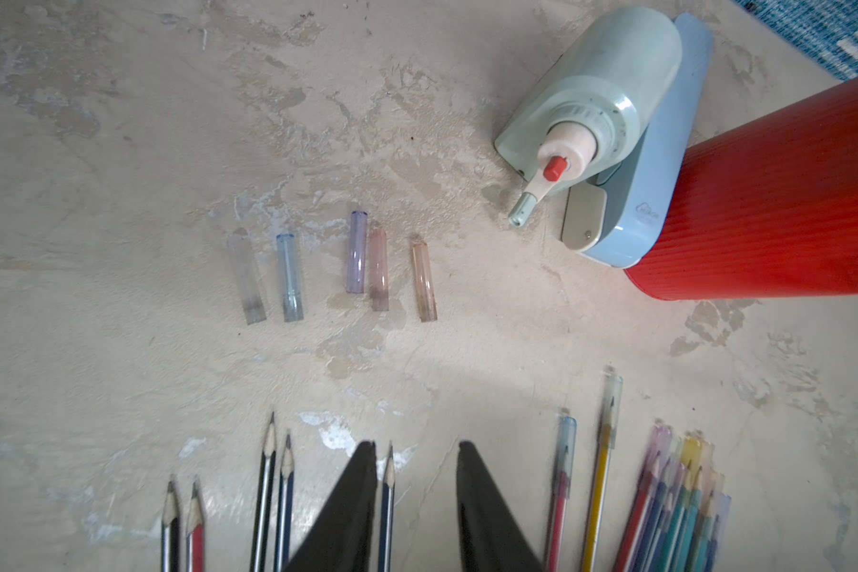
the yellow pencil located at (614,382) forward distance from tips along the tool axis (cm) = 11.1
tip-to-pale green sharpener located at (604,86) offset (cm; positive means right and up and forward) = 8.6, 9.5, 10.7
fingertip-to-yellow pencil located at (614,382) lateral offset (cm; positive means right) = 14.0
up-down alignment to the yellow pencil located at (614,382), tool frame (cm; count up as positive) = -7.9
